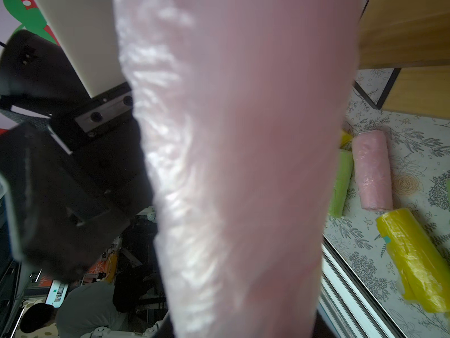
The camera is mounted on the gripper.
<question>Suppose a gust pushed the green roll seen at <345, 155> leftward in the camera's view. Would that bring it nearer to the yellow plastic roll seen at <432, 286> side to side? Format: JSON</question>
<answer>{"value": "no"}</answer>
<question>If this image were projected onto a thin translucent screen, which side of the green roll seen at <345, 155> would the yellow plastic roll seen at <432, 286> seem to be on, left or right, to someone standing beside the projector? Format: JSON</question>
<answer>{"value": "right"}</answer>
